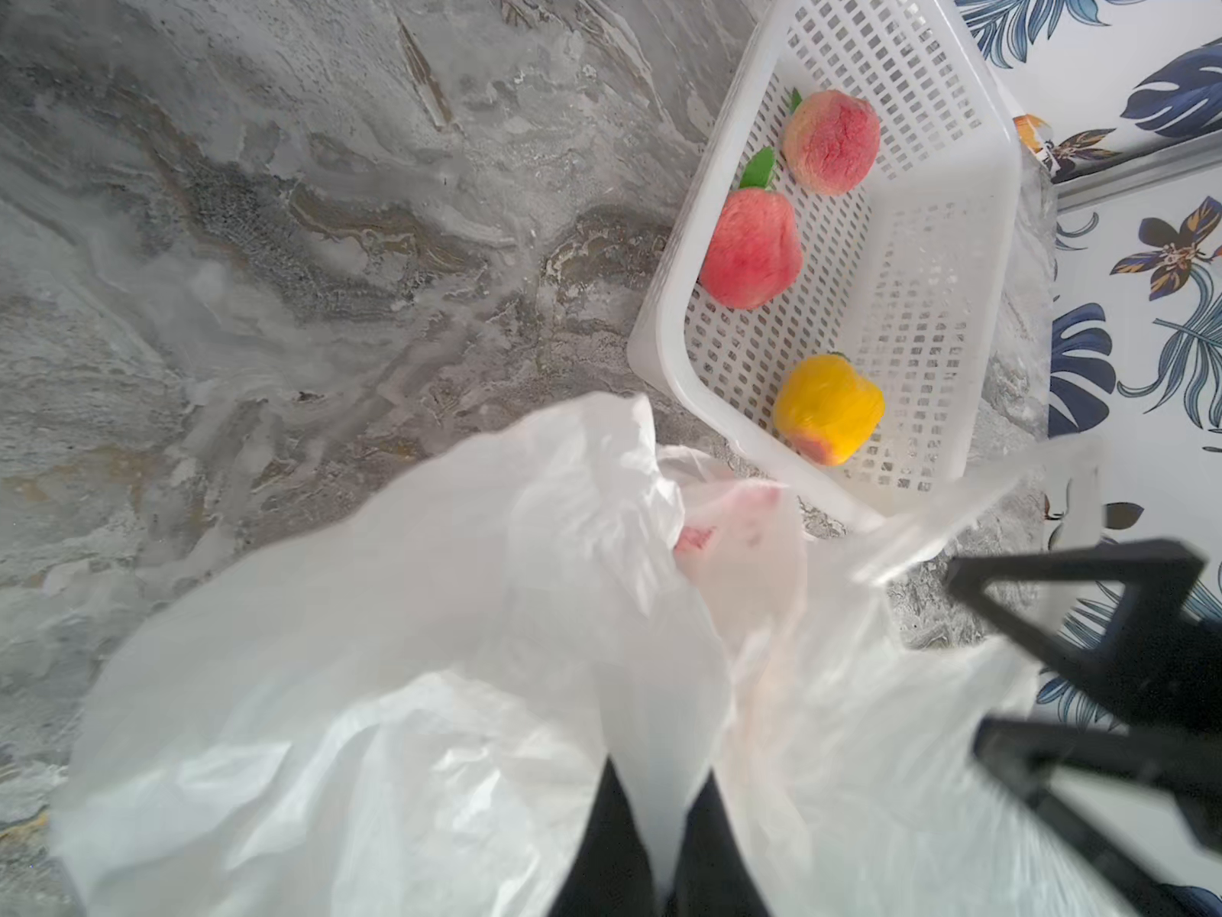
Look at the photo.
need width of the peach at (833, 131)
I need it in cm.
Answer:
7.1
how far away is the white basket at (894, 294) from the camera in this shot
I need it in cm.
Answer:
45.7
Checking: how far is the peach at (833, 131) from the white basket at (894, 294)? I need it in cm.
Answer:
14.8
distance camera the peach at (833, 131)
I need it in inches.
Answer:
14.7
